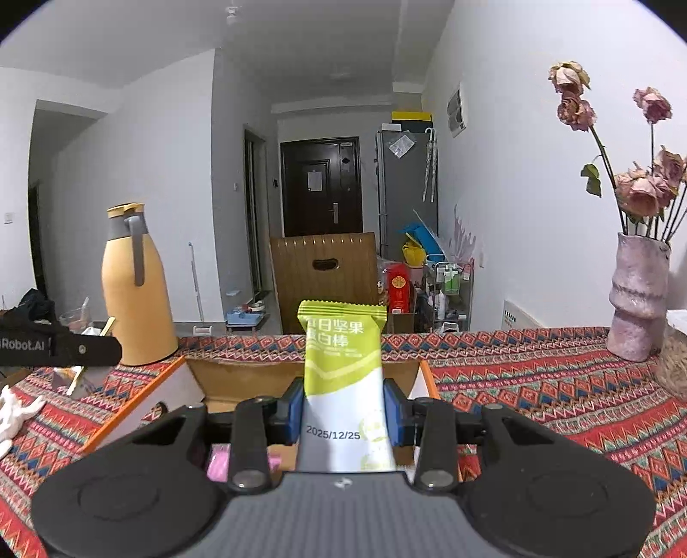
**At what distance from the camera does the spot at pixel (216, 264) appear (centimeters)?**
267.7

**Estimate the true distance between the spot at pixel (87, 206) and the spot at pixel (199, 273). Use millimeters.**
1692

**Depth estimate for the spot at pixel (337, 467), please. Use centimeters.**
9.9

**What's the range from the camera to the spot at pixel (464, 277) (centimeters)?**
194.0

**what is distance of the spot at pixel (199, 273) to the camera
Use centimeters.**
270.8

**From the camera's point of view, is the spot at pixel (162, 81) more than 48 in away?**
Yes

